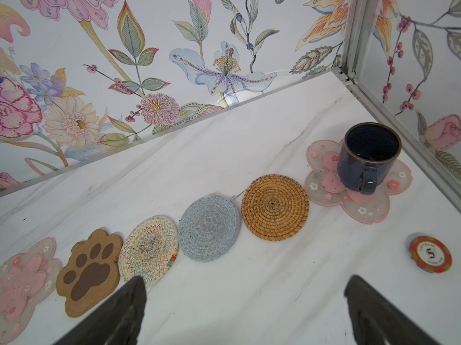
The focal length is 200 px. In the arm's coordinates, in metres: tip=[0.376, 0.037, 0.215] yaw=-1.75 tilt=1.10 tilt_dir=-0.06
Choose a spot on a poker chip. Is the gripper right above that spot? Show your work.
Poker chip: pixel (430, 254)
Where the gripper would land: (279, 310)
Offset right in the picture: about 0.185 m
Offset up in the picture: about 0.048 m
Picture right, in the arm's axes = (cos(yaw), sin(yaw)) = (cos(-1.75), sin(-1.75)) = (-0.178, -0.984)
Picture up, in the arm's axes = (-sin(yaw), cos(yaw)) = (0.984, -0.178)
Move = offset right * picture right + offset up * picture up = 0.185 * (-0.178, -0.984) + 0.048 * (0.984, -0.178) = (0.014, -0.191) m
Goal = tip + move = (0.376, 0.037) + (0.014, -0.191) = (0.390, -0.154) m
Length of the move = sqrt(0.014^2 + (-0.191)^2) = 0.192 m
Lined up (within 0.02 m)? 0.192 >= 0.02, so no
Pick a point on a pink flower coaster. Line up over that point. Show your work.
Pink flower coaster: pixel (361, 201)
Where the gripper would land: (279, 310)
Offset right in the picture: about 0.134 m
Offset up in the picture: about 0.124 m
Picture right, in the arm's axes = (cos(yaw), sin(yaw)) = (cos(-1.75), sin(-1.75)) = (-0.178, -0.984)
Picture up, in the arm's axes = (-sin(yaw), cos(yaw)) = (0.984, -0.178)
Move = offset right * picture right + offset up * picture up = 0.134 * (-0.178, -0.984) + 0.124 * (0.984, -0.178) = (0.098, -0.154) m
Goal = tip + move = (0.376, 0.037) + (0.098, -0.154) = (0.474, -0.117) m
Length of the move = sqrt(0.098^2 + (-0.154)^2) = 0.183 m
Lined up to begin with (within 0.02 m)? 0.183 >= 0.02, so no
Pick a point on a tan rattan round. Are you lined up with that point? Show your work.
Tan rattan round: pixel (274, 207)
Where the gripper would land: (279, 310)
Offset right in the picture: about 0.008 m, ignoring height (the point only appears left of the landing spot because of the viewpoint)
Offset up in the picture: about 0.130 m
Picture right, in the arm's axes = (cos(yaw), sin(yaw)) = (cos(-1.75), sin(-1.75)) = (-0.178, -0.984)
Picture up, in the arm's axes = (-sin(yaw), cos(yaw)) = (0.984, -0.178)
Move = offset right * picture right + offset up * picture up = 0.008 * (-0.178, -0.984) + 0.130 * (0.984, -0.178) = (0.126, -0.031) m
Goal = tip + move = (0.376, 0.037) + (0.126, -0.031) = (0.502, 0.006) m
Length of the move = sqrt(0.126^2 + (-0.031)^2) = 0.130 m
Lined up (within 0.02 m)? 0.130 >= 0.02, so no
